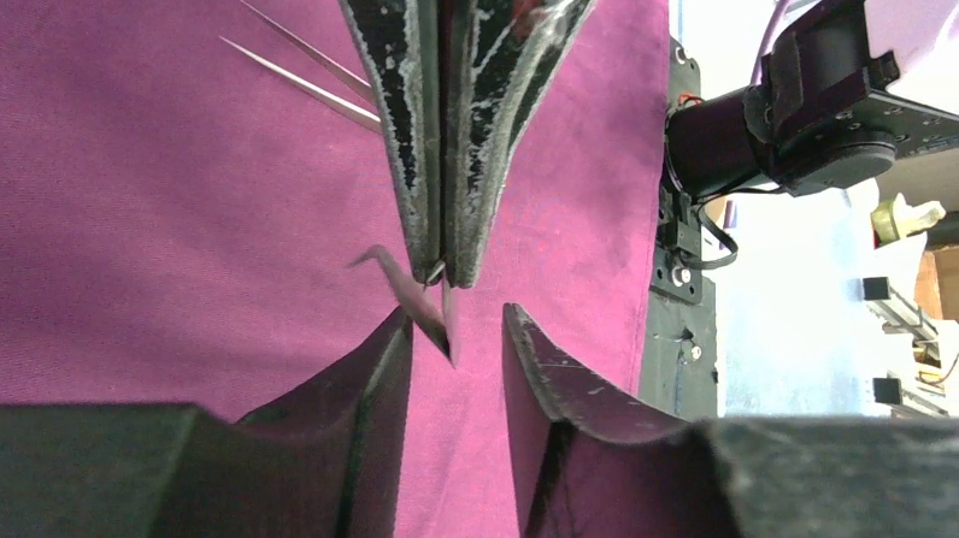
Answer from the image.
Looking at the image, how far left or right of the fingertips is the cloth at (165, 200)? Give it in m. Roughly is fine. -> left: 0.09
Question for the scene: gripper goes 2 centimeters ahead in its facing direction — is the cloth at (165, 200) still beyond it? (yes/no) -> Yes
